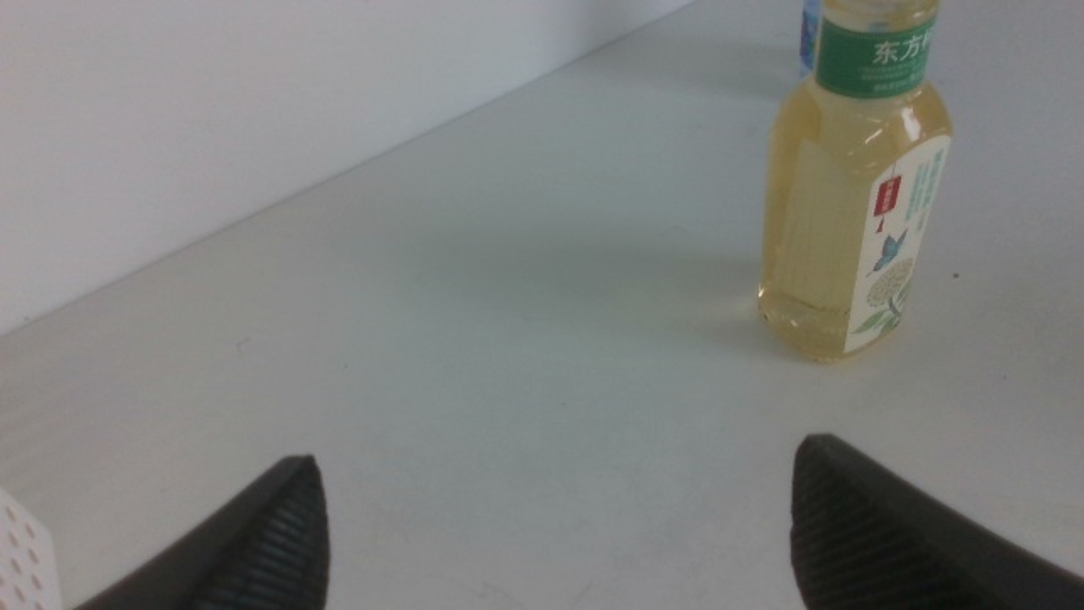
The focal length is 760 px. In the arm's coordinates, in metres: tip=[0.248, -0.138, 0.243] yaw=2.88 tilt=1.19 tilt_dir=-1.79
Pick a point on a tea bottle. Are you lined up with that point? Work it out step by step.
Tea bottle: at (854, 194)
Where the gripper would land if lowered straight down: below the image
Gap right in the image: about 0.109 m
Gap up in the image: about 0.178 m
Image right, in the arm's axes = (cos(yaw), sin(yaw)) = (cos(2.88), sin(2.88)) = (-0.966, 0.259)
Image up, in the arm's axes = (-sin(yaw), cos(yaw)) = (-0.259, -0.966)
Move = gap right * image right + gap up * image up = 0.109 * (-0.966, 0.259) + 0.178 * (-0.259, -0.966) = (-0.151, -0.144) m
Goal = tip + move = (0.248, -0.138) + (-0.151, -0.144) = (0.097, -0.282) m
Distance to move = sqrt((-0.151)^2 + (-0.144)^2) = 0.209 m
Lined up (within 0.02 m)? 0.209 >= 0.02, so no
